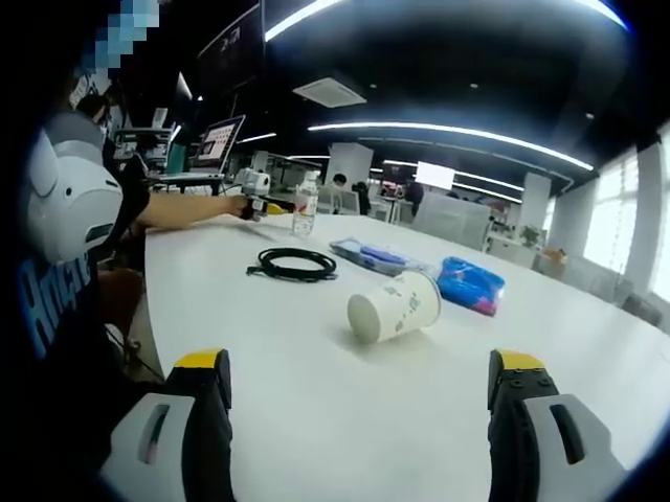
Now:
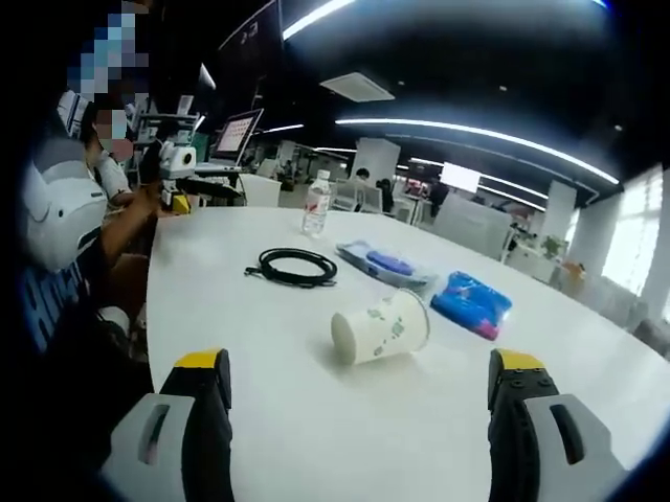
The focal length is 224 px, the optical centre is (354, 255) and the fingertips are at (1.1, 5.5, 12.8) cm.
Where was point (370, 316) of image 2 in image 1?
[387, 293]
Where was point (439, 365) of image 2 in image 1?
[448, 340]
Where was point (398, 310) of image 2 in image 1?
[411, 286]
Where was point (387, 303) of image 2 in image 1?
[401, 282]
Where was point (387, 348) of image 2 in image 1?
[407, 323]
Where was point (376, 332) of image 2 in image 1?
[395, 307]
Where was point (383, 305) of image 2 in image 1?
[397, 283]
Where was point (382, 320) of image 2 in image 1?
[399, 296]
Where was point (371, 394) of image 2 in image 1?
[386, 372]
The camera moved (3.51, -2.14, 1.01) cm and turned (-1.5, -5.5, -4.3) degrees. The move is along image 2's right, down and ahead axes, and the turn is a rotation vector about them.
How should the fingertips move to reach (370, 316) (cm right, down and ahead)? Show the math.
In image 1: (387, 293)
Lens distortion: small
Without the rotation = (387, 293) rotated by (1.5, 5.5, 4.3) degrees = (406, 291)
Parallax in x = 406 - 370 = 36 px
Pixels from centre = 406 - 354 = 52 px
Depth = (focal length * move right - pixels from centre * move ahead) / parallax = (224 * 3.51 - 52 * 1.01) / 36 = (786.24 - 52.52) / 36 = 733.72 / 36 = 20.4 cm
Right of the camera ~ 1.4 cm
Down from the camera ~ 5.7 cm
Offset = (right, down, depth) - fingertips = (1.4, 5.7, 20.4) - (1.1, 5.5, 12.8) = (0.3, 0.2, 7.6) cm
Between the fingers? no
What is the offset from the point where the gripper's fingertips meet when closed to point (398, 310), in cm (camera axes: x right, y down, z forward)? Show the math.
In image 1: (411, 286)
Lens distortion: small
Without the rotation = (411, 286) rotated by (1.5, 5.5, 4.3) degrees = (432, 286)
Parallax in x = 432 - 398 = 34 px
Pixels from centre = 432 - 354 = 78 px
Depth = (focal length * move right - pixels from centre * move ahead) / parallax = (224 * 3.51 - 78 * 1.01) / 34 = (786.24 - 78.78) / 34 = 707.46 / 34 = 20.8 cm
Right of the camera ~ 4.2 cm
Down from the camera ~ 5.3 cm
Offset = (right, down, depth) - fingertips = (4.2, 5.3, 20.8) - (1.1, 5.5, 12.8) = (3.1, -0.2, 8.0) cm
Between the fingers? no
